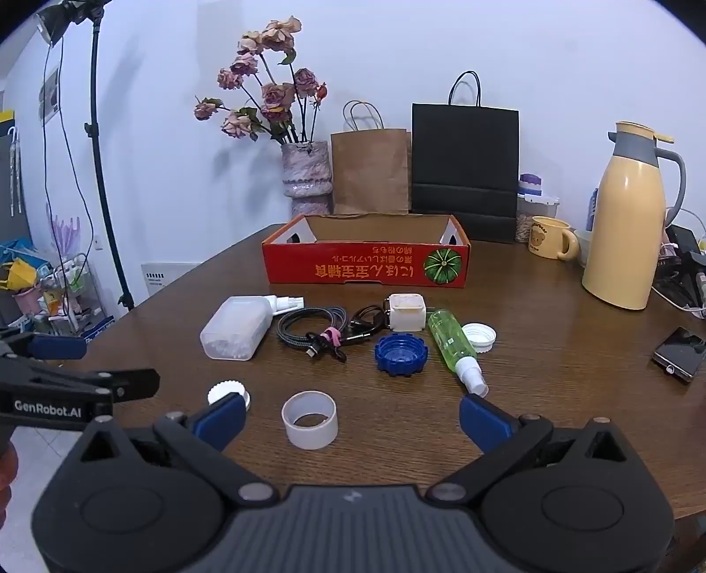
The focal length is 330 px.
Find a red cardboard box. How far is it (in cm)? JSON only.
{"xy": [376, 247], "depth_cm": 48.4}
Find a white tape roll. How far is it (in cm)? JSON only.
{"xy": [307, 403], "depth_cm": 27.5}
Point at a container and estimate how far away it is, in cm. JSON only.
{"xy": [238, 325], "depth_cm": 35.9}
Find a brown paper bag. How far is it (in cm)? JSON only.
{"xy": [371, 165], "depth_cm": 77.5}
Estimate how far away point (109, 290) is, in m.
1.441
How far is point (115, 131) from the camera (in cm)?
96.0
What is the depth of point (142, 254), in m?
1.239
